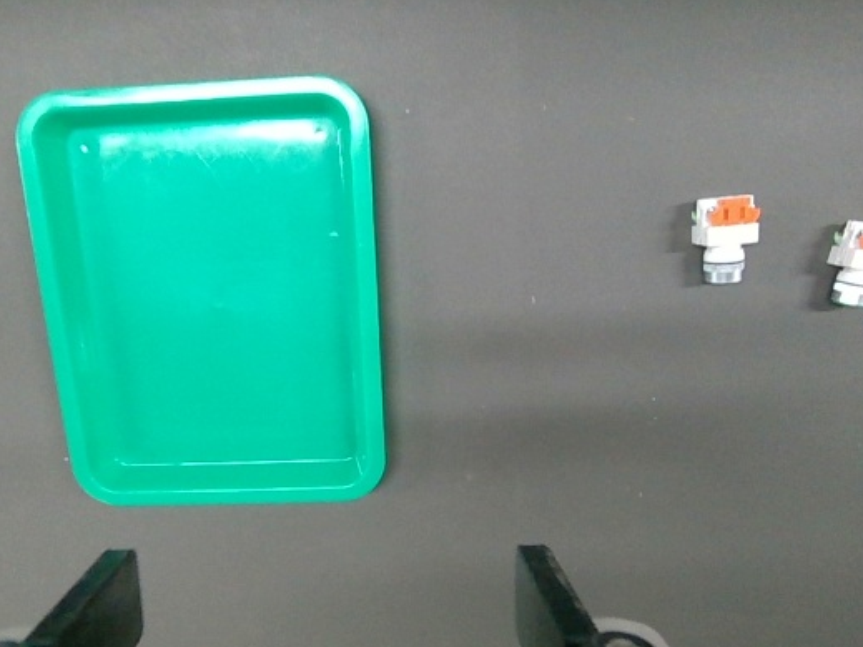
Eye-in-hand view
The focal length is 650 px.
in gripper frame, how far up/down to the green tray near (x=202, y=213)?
13.6 cm up.

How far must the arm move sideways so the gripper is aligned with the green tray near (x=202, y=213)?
12.4 cm to the left.

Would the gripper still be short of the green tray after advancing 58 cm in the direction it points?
Nope.

